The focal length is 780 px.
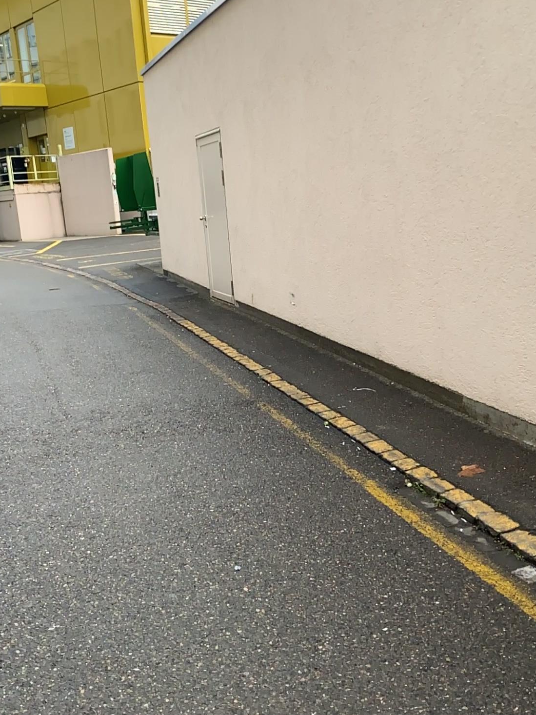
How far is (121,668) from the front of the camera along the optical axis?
2665 mm

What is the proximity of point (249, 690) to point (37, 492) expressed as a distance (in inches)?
80.9

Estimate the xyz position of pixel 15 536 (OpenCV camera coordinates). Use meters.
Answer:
(-1.19, 0.85, 3.67)

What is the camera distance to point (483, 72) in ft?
14.0

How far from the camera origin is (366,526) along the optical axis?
3.69 meters

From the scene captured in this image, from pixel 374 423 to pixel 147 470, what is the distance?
59.3 inches

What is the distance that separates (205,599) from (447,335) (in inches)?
103

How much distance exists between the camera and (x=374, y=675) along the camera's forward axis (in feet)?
8.54

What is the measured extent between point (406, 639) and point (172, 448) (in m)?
2.25

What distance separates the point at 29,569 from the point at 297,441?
6.25ft

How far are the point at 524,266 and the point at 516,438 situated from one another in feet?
3.27

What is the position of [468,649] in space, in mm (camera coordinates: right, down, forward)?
(685, 997, 2728)

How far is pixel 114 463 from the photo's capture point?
454cm

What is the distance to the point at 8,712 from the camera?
2.47 metres

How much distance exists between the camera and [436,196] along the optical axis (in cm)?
487

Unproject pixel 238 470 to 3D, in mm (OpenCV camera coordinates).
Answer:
(-165, 634, 4379)

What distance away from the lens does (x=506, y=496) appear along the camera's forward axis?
384 cm

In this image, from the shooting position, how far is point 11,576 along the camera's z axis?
329cm
